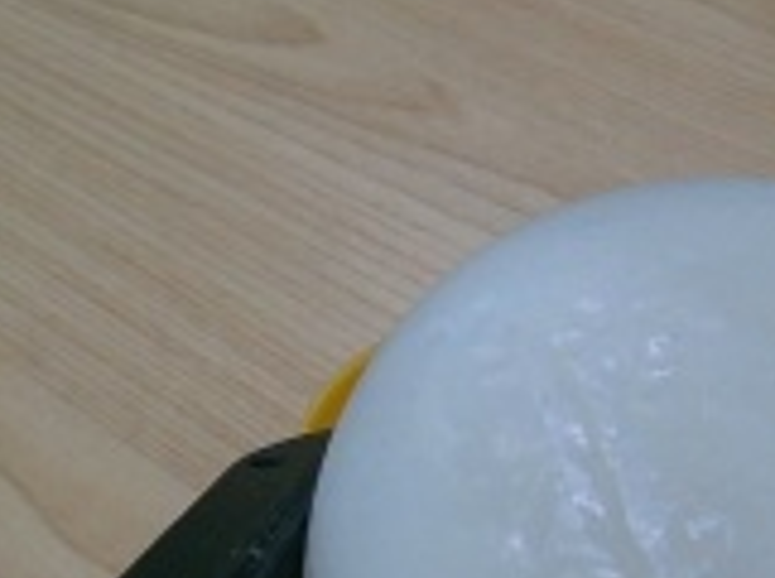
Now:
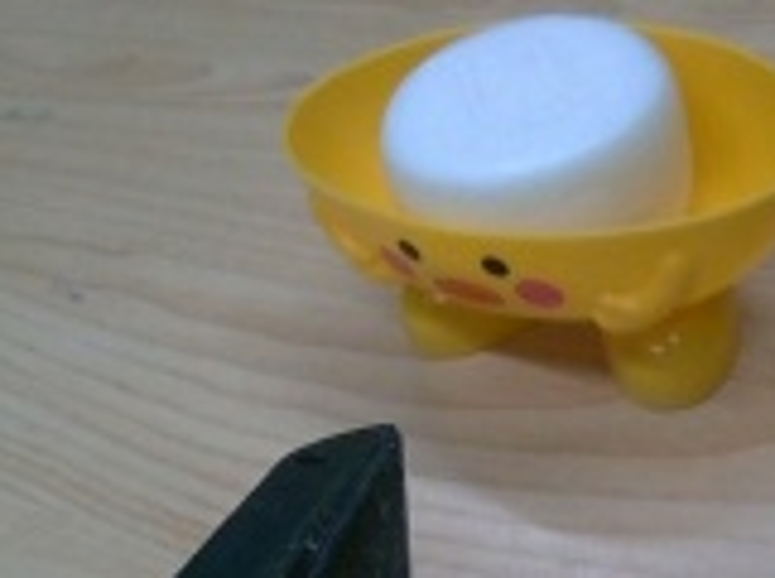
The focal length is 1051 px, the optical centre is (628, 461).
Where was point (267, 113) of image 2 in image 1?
[237, 90]
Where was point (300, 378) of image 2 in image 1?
out of view
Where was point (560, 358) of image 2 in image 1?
out of view
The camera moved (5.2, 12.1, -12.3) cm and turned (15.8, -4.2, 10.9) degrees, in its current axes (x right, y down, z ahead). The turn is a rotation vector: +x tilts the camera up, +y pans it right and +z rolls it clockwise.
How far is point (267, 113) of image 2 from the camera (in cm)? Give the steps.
In image 1: (237, 90)
Lens distortion: small
Without the rotation = (237, 90) rotated by (-15.8, 4.2, -10.9) degrees = (306, 464)
Shift in y = 464 - 113 = 351 px
Pixels from centre = 464 - 461 = 3 px
Depth = (focal length * move down - pixels from centre * move ahead) / shift = (1051 * 12.1 - 3 * (-12.3)) / 351 = (12717.1 - (-36.9)) / 351 = 12754 / 351 = 36.3 cm
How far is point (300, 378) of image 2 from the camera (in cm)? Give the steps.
In image 1: out of view, so can't triangulate
Estimated depth ~ 26.9 cm
